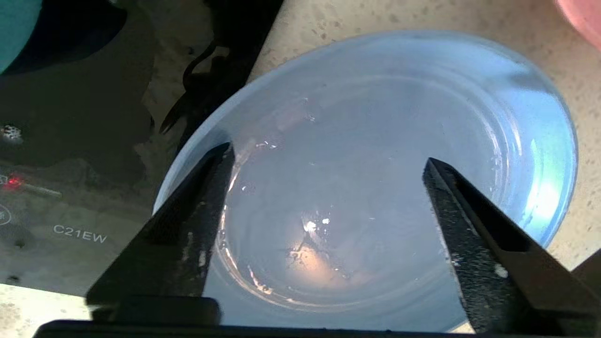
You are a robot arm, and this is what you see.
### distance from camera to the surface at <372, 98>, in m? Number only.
0.139

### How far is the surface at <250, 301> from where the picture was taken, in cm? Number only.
16.5

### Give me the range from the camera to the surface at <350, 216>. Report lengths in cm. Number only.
16.9

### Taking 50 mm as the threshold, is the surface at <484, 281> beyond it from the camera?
yes

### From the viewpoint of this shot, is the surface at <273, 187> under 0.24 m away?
yes

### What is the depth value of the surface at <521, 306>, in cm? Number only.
6.9

